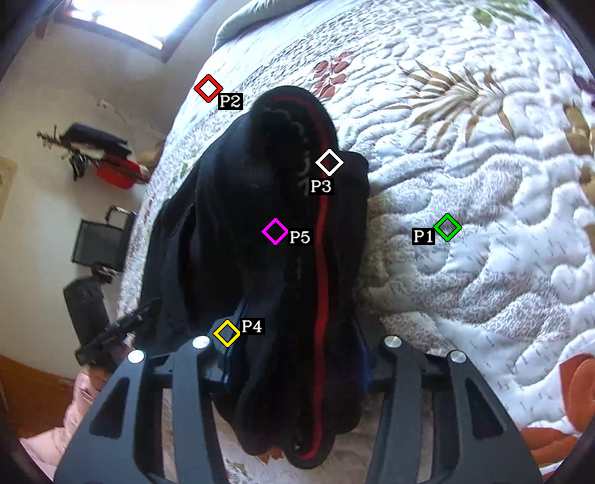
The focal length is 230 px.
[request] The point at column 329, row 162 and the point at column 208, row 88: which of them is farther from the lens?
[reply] the point at column 208, row 88
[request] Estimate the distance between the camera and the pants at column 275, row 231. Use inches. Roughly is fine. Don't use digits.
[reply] three inches
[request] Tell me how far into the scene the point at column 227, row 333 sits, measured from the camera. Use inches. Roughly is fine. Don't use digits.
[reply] three inches
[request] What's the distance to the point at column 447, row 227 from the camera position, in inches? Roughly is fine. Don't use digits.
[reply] three inches
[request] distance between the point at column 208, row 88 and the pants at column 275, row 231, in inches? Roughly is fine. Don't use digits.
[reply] thirty-five inches
